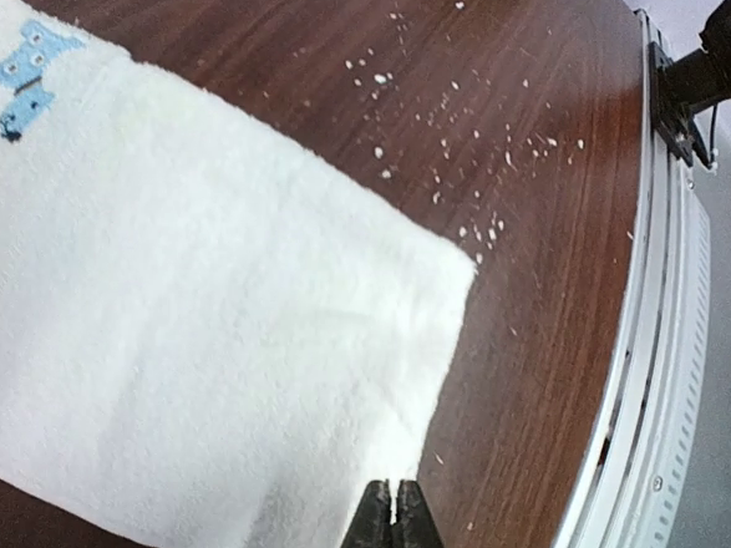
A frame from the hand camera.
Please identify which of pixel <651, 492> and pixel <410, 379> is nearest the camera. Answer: pixel <410, 379>
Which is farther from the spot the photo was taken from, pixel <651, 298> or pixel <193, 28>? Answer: pixel <651, 298>
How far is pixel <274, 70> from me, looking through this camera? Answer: approximately 153 millimeters
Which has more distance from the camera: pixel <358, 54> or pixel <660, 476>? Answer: pixel <660, 476>
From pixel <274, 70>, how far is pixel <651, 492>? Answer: approximately 307 millimeters
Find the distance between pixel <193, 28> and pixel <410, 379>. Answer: approximately 160 millimeters
